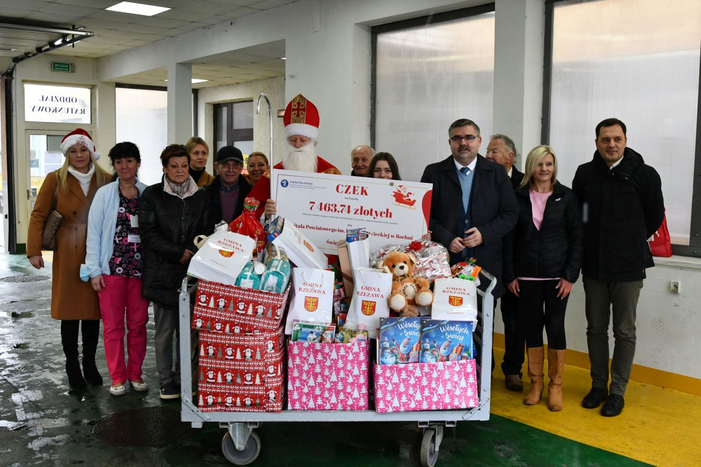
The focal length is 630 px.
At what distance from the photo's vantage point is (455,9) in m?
5.54

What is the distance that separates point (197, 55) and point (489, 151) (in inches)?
223

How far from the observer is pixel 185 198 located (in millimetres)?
3691

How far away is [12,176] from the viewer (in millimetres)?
10672

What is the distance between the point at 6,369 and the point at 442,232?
130 inches

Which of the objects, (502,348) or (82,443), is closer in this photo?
(82,443)

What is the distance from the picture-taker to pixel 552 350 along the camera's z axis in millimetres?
3723

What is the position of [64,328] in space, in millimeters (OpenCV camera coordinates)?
(-1834, 609, 4027)

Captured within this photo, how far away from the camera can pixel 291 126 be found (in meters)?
4.09

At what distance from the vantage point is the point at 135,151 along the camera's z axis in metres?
3.80

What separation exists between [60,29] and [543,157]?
7.10 meters

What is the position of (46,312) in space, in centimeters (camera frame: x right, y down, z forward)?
(-304, 79, 629)

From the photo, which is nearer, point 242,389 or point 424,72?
point 242,389

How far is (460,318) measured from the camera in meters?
2.70

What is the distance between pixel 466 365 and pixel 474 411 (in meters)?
0.23

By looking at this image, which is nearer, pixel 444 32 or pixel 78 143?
pixel 78 143

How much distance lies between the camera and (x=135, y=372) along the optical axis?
158 inches

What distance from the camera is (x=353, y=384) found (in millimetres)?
2719

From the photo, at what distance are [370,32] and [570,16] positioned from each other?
2265mm

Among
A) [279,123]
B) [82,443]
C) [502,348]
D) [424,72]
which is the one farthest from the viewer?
[279,123]

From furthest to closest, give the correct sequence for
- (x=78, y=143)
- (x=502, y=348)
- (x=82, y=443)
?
(x=502, y=348) → (x=78, y=143) → (x=82, y=443)

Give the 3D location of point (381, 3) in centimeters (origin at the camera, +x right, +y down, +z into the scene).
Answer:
(29, -219, 600)

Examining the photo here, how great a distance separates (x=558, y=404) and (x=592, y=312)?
0.58 meters
